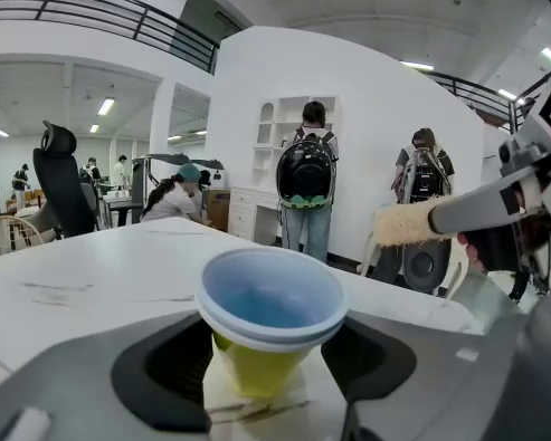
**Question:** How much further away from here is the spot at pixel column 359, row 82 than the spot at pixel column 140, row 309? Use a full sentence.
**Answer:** The extra depth of the spot at pixel column 359, row 82 over the spot at pixel column 140, row 309 is 1.43 m.

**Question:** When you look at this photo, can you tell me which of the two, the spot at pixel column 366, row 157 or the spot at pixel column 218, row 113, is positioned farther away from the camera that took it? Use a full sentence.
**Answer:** In this photo, of the spot at pixel column 366, row 157 and the spot at pixel column 218, row 113, the more distant one is the spot at pixel column 218, row 113.

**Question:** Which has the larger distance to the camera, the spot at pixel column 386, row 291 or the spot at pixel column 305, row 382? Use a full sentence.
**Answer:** Between the spot at pixel column 386, row 291 and the spot at pixel column 305, row 382, the one lying at greater depth is the spot at pixel column 386, row 291.

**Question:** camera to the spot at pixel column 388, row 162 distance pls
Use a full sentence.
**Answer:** The depth of the spot at pixel column 388, row 162 is 1.59 m.

